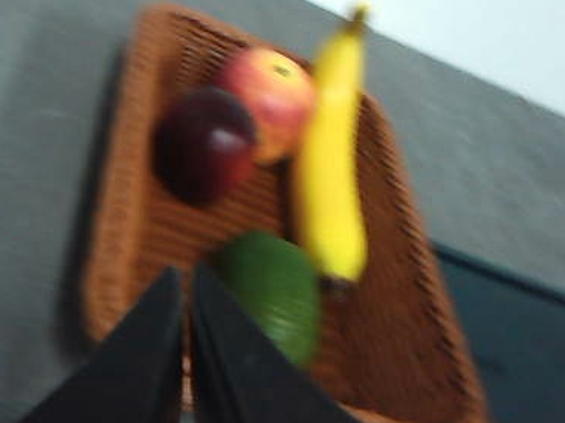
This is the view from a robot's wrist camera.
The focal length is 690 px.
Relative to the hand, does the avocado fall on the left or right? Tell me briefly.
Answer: Looks like right.
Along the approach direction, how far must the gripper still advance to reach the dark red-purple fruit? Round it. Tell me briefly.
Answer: Something like 0.25 meters.
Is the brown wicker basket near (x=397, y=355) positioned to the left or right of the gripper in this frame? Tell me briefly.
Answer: Right, as far as I can tell.
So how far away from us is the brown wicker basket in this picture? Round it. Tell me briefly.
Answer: Roughly 0.37 meters.
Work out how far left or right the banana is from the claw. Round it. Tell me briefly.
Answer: About 0.09 meters to the right, I think.
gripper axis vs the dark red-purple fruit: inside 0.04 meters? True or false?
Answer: False.
